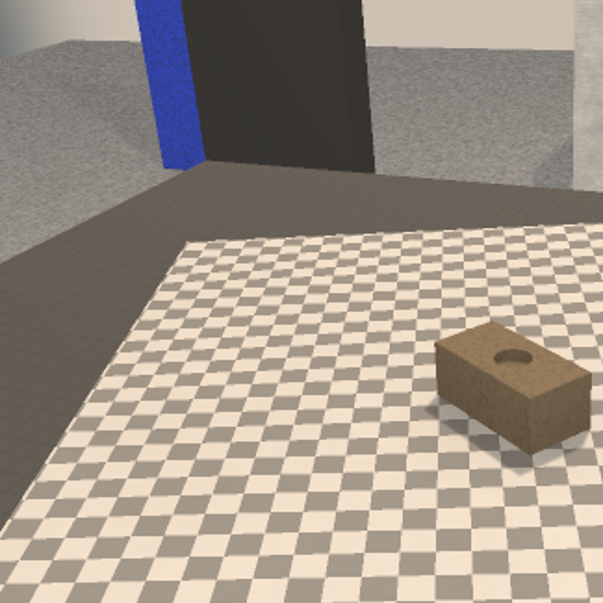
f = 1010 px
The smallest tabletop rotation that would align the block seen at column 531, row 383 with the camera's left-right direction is 61 degrees.
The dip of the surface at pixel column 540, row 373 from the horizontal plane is 1 degree.
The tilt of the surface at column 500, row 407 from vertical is 0 degrees.
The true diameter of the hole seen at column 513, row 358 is 0.6 inches.
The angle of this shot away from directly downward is 66 degrees.
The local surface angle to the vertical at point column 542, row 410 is 0 degrees.
